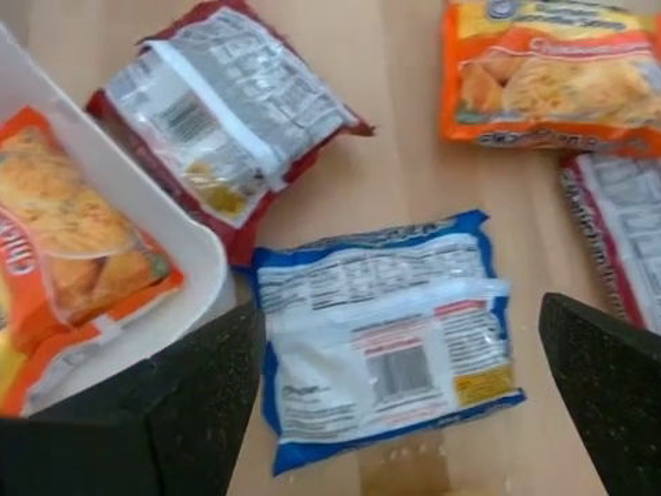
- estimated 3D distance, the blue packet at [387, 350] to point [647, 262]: 6.0 inches
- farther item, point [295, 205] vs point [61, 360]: Point [295, 205]
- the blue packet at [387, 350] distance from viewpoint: 8.7 inches
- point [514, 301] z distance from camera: 10.3 inches
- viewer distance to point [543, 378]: 9.9 inches
